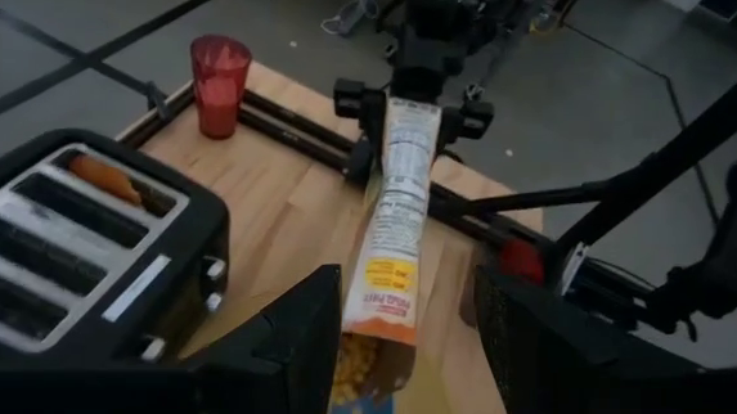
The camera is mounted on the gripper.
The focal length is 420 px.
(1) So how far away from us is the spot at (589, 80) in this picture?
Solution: It's 3.61 meters away.
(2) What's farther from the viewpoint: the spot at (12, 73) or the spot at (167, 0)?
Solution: That's the spot at (167, 0).
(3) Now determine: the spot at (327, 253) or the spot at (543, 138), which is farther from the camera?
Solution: The spot at (543, 138), it's more distant.
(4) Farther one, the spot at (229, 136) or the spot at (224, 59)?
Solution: The farther one is the spot at (229, 136).
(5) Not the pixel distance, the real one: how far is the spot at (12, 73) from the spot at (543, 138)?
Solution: Looks like 2.79 meters.
